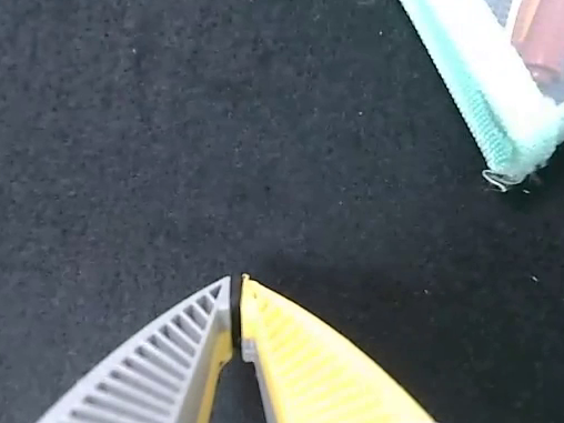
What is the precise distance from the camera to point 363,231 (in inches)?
5.49

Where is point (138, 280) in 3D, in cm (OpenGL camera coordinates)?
(-3.9, -1.9, -13.6)

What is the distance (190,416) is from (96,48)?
0.104m

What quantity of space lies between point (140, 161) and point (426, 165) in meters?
0.080

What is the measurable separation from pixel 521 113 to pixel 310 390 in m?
0.078

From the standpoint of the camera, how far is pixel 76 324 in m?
0.134

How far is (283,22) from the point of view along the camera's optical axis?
0.144m

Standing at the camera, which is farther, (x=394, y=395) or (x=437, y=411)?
(x=437, y=411)

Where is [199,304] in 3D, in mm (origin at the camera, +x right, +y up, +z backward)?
(-19, -22, -116)

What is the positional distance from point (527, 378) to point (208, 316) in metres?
0.088

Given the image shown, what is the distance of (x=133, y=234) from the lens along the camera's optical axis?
137 millimetres

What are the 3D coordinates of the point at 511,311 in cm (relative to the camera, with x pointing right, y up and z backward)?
(6.2, -2.7, -13.9)

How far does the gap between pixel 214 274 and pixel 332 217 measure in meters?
0.036

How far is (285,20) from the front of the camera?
5.69 inches

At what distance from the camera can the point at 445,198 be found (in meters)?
0.141

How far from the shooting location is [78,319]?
0.134m

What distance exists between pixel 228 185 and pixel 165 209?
0.72 inches

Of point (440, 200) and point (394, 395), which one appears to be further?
point (440, 200)

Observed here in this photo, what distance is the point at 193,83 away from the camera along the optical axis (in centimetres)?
14.2

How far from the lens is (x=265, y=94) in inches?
5.59
